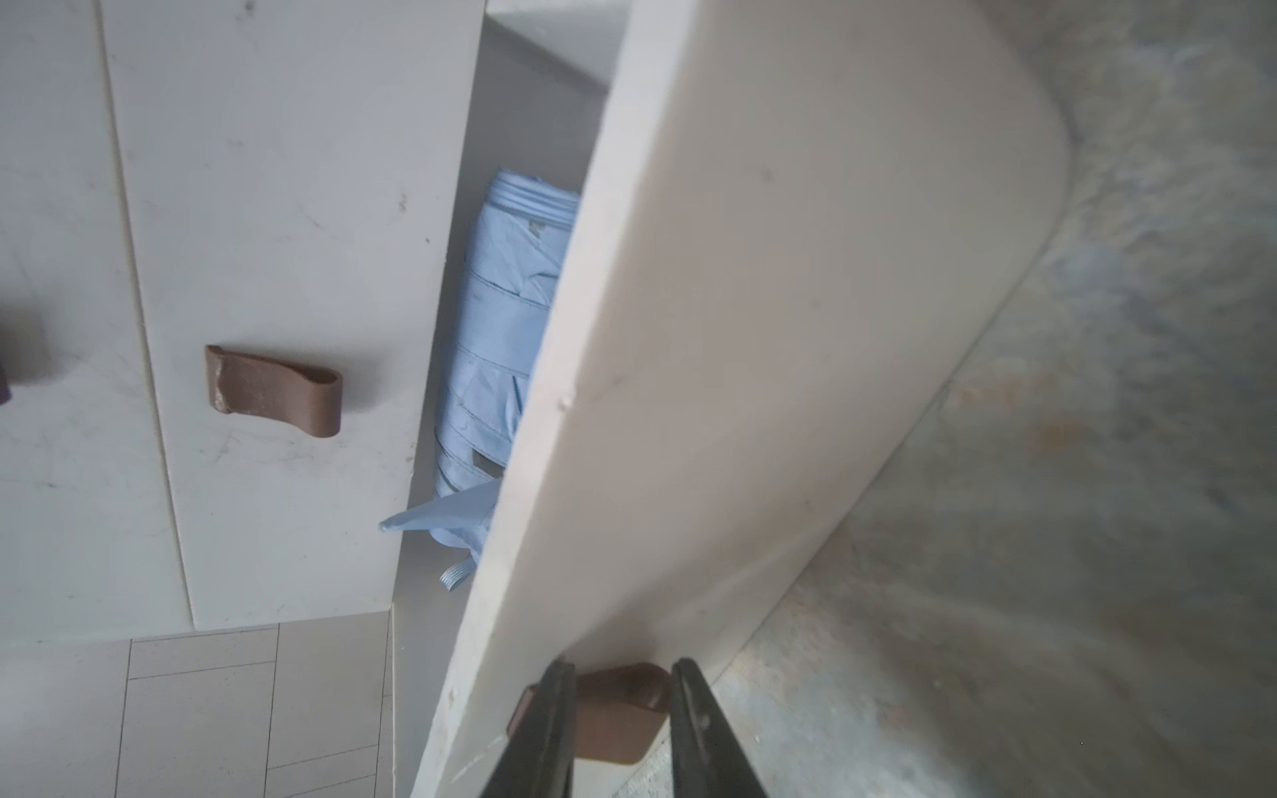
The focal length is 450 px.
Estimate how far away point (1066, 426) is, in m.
0.071
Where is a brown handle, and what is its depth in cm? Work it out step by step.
Pixel: (255, 386)
Edge pixels: (267, 417), (278, 360)
Apparent size = √((278 - 267)² + (417 - 360)²) = 58 px
Physical size ≈ 1.9 cm
Depth = focal length × physical size / apparent size = 450 × 1.9 / 58 = 14.7 cm
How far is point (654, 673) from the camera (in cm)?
10.2
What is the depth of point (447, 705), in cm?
8.3
